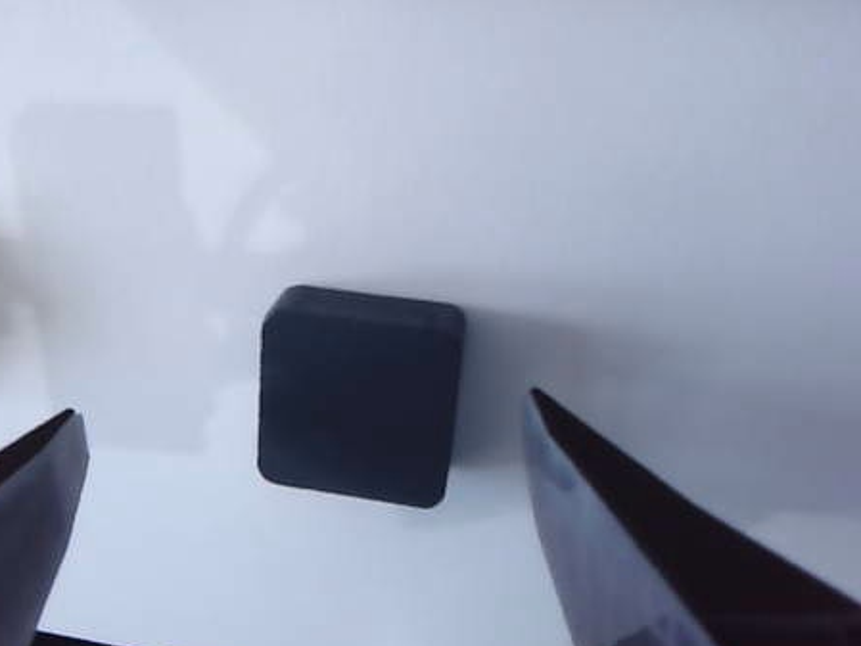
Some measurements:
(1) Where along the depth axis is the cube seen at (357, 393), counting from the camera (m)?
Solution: That's 0.135 meters.
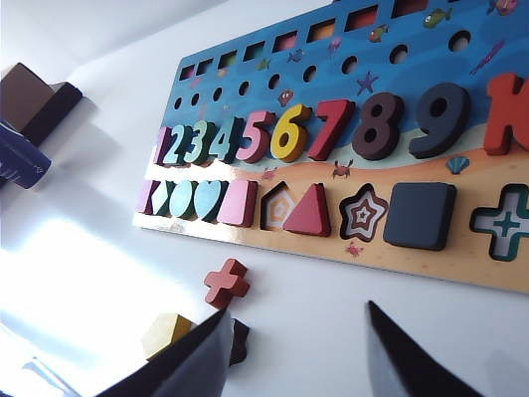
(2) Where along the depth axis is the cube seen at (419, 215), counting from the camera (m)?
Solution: That's 0.221 meters.
